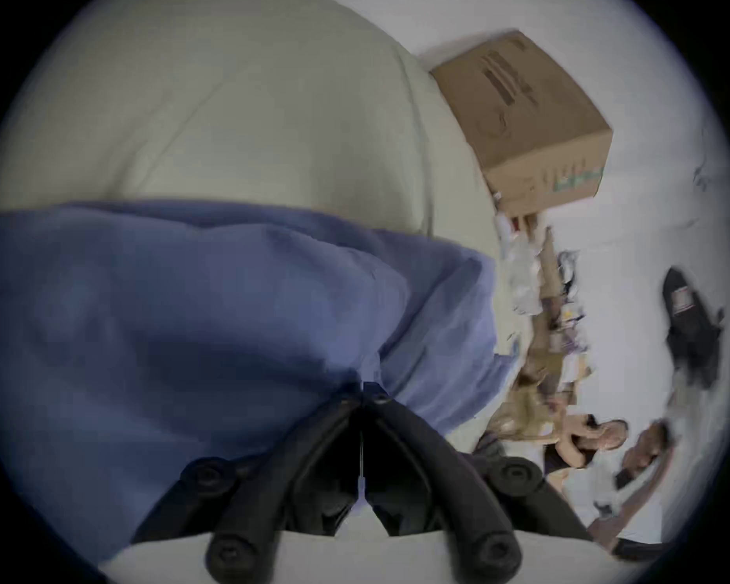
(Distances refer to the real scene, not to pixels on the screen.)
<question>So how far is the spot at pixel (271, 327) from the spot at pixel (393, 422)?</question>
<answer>56 mm</answer>
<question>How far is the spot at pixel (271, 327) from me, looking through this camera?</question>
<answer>77 mm</answer>
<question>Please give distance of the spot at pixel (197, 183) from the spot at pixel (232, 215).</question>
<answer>21 mm</answer>
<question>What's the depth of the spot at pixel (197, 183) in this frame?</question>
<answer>65 mm</answer>
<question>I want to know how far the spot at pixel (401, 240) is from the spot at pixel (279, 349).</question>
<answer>101 mm</answer>
